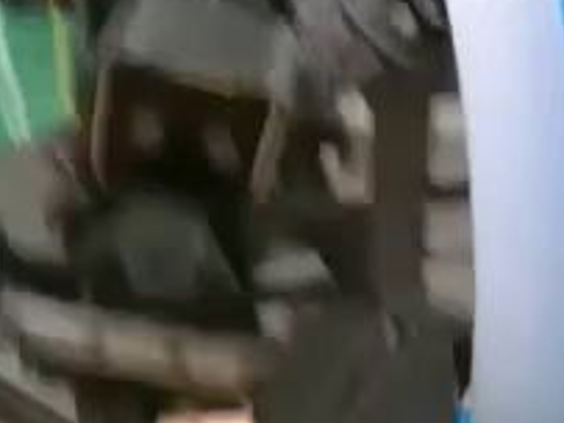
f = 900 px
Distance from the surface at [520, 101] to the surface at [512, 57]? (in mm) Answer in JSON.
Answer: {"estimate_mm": 4}
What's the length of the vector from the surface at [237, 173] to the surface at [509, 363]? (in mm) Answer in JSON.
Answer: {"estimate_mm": 169}
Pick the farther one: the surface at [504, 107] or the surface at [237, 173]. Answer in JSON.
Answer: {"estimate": "surface at [237, 173]"}
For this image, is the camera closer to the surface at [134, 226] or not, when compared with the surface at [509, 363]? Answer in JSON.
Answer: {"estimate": false}
